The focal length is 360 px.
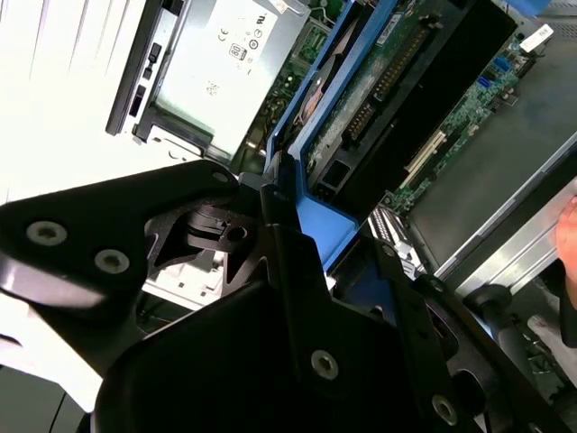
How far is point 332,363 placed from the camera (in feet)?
0.222

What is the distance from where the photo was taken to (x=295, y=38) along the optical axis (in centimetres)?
26.1

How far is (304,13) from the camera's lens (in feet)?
0.829

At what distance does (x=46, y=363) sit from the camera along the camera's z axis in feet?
0.224

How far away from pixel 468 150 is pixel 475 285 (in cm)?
26.5

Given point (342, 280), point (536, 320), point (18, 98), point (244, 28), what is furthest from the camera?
point (536, 320)

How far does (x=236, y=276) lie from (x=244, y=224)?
0.053ft

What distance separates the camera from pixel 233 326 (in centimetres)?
7.2

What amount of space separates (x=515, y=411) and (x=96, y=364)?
0.093m

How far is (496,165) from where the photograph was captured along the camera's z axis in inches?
14.57

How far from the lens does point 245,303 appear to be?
3.09 inches

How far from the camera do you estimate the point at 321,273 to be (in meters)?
0.089

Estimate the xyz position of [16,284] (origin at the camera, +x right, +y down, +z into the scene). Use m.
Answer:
(-0.048, 0.012, 0.062)

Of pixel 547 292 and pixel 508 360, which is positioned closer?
pixel 508 360

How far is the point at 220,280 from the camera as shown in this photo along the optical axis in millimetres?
565

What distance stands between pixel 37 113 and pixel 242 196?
1.541ft

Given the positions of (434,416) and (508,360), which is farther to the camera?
(508,360)

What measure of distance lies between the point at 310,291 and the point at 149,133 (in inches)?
9.82

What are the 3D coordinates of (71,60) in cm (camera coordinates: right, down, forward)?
(-25.6, -18.3, 41.9)

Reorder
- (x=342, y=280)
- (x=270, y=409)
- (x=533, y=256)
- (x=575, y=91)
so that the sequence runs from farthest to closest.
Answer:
(x=533, y=256)
(x=575, y=91)
(x=342, y=280)
(x=270, y=409)

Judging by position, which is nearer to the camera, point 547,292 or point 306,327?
point 306,327

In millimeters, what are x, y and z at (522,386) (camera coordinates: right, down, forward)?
(62, 46, 94)

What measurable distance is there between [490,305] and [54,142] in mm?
704
